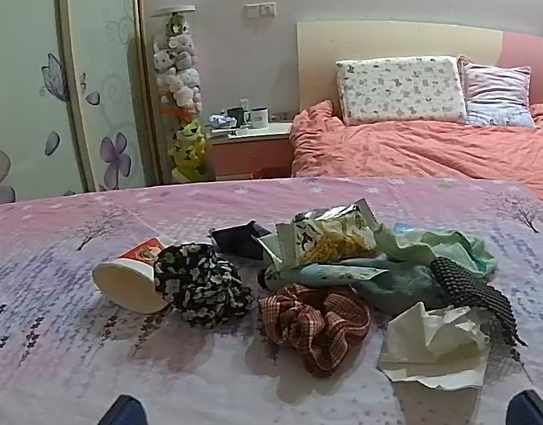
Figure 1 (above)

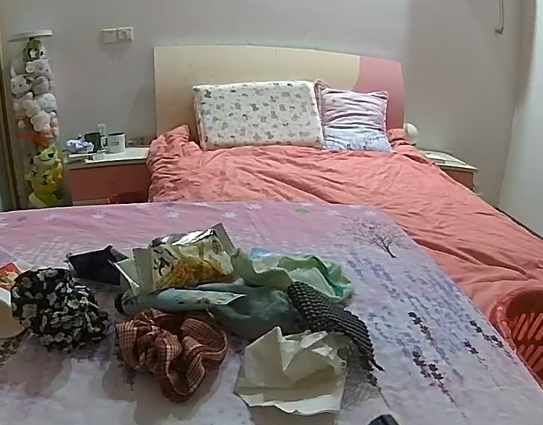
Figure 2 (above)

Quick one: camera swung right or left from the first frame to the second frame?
right
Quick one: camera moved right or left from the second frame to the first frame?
left
